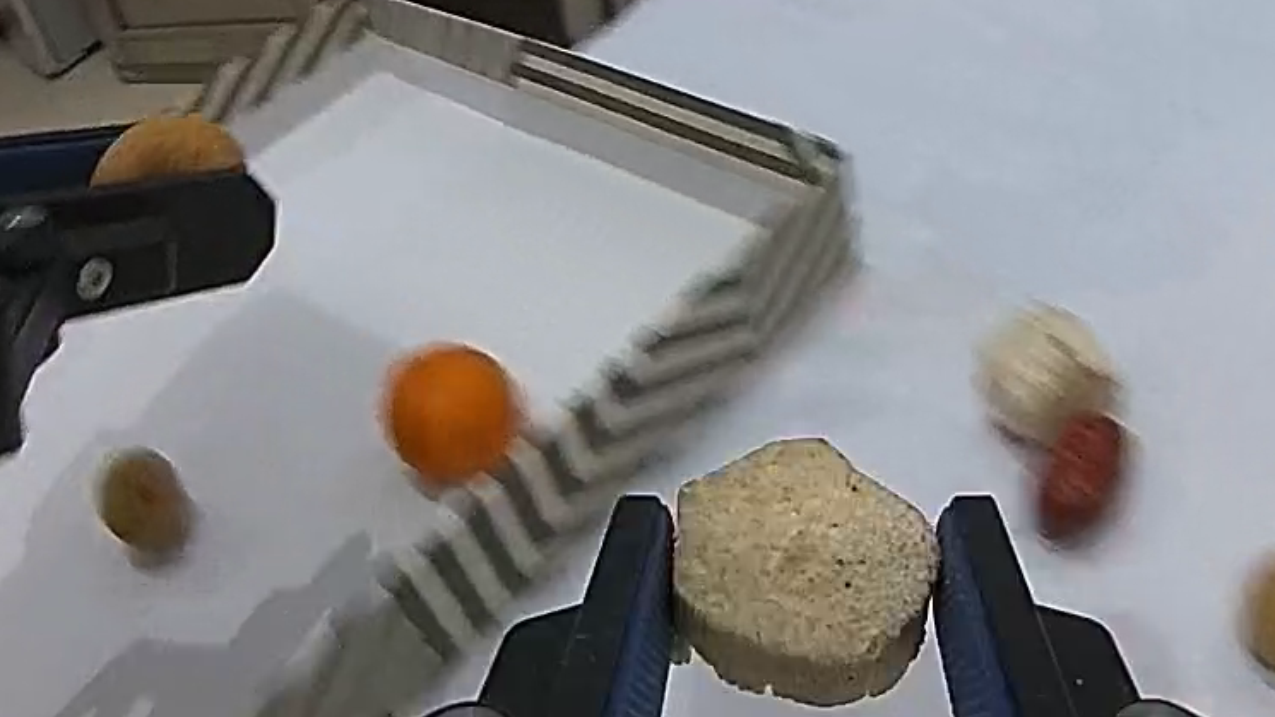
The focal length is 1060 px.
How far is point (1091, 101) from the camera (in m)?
0.321
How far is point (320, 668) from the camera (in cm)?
16.7
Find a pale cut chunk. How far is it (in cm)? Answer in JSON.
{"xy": [800, 567], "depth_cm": 11.0}
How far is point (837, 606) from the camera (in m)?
0.109
